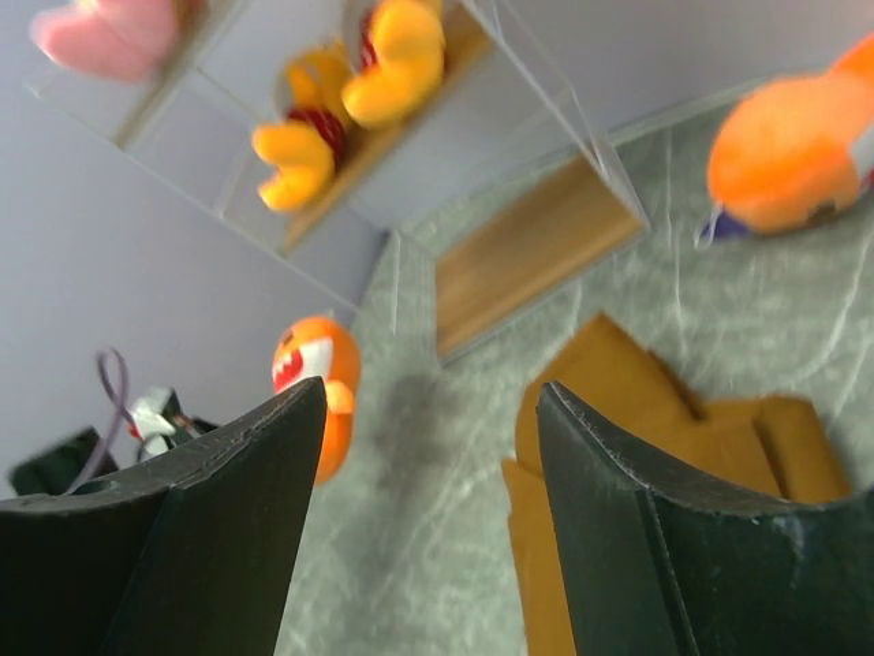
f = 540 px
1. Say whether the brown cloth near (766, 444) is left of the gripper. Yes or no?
no
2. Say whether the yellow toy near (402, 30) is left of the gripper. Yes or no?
yes
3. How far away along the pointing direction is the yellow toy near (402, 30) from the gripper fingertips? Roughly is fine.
331 millimeters
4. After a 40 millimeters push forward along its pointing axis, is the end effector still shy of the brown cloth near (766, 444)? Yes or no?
yes
